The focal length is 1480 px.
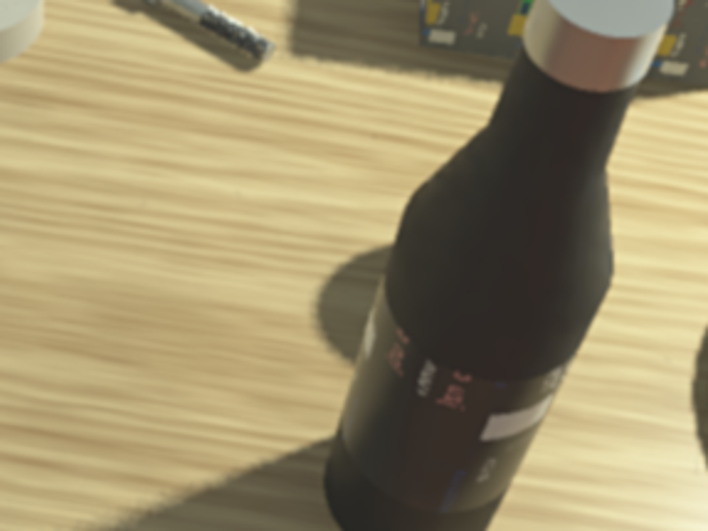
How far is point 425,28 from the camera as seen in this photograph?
654mm

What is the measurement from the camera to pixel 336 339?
557mm

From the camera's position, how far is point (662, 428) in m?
0.558

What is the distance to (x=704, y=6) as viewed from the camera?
640mm
